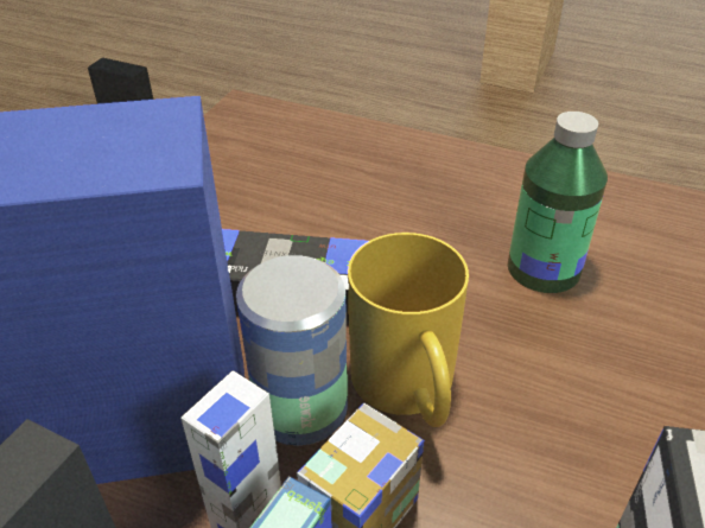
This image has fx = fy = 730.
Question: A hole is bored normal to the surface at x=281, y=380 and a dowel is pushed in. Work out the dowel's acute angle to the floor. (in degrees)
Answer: Around 0 deg.

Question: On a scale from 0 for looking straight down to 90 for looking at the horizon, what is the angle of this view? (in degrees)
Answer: Around 48 deg.

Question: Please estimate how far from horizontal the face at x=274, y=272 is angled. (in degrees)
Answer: Around 0 deg.

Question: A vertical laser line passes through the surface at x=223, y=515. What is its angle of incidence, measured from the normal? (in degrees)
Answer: Around 90 deg.

